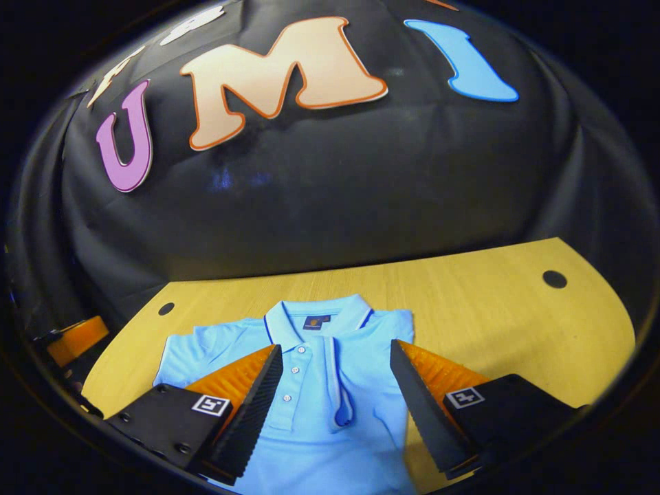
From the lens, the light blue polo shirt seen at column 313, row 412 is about 6.8 in away.
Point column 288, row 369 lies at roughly 9.5 in from the camera.
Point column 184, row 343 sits 12.0 in from the camera.
